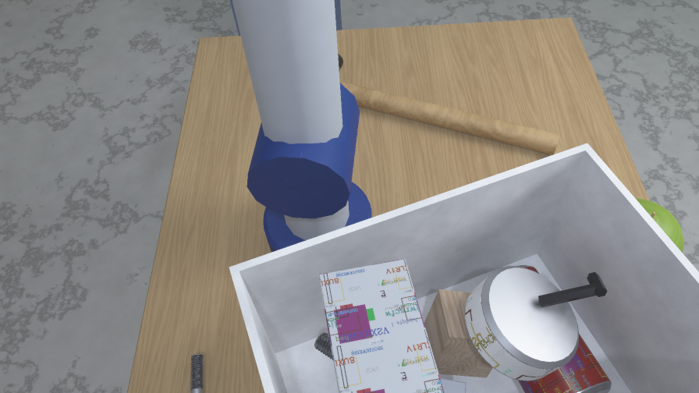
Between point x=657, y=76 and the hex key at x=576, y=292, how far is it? 59.9 in
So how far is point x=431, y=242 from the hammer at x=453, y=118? 9.8 in
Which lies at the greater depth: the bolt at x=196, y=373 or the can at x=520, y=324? the bolt
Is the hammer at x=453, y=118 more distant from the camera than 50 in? nope
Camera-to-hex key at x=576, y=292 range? 16.3 in
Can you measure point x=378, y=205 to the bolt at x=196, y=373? 10.3 in
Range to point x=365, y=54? 30.6 in
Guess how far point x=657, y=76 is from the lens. 65.3 in
